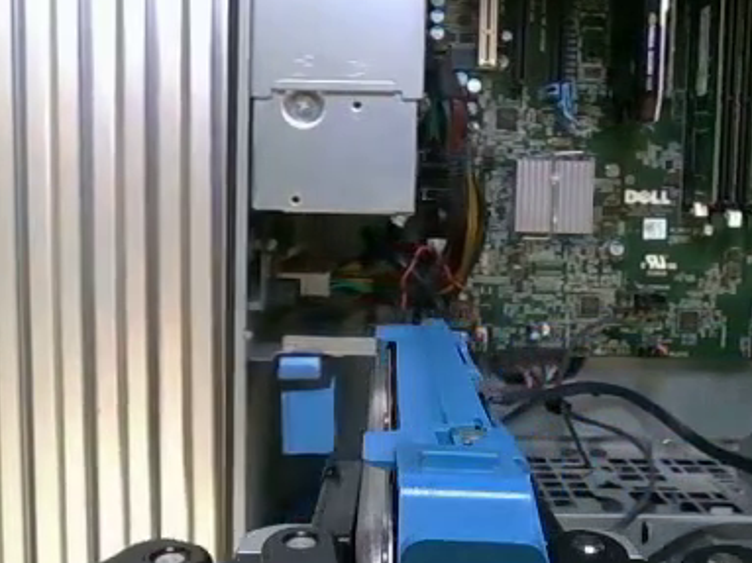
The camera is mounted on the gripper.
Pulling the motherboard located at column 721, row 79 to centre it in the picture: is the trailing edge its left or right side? right
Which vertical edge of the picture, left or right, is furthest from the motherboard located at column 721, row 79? left
